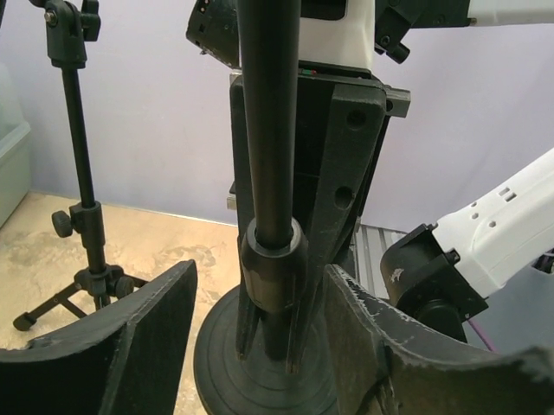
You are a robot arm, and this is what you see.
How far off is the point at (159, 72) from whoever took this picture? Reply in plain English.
It's 58.2 cm away.
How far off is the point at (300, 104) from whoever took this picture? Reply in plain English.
It's 15.6 cm away.
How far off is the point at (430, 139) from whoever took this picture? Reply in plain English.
It's 57.2 cm away.
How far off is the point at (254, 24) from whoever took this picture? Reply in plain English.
It's 7.3 cm away.
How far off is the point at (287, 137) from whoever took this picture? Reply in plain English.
It's 9.3 cm away.
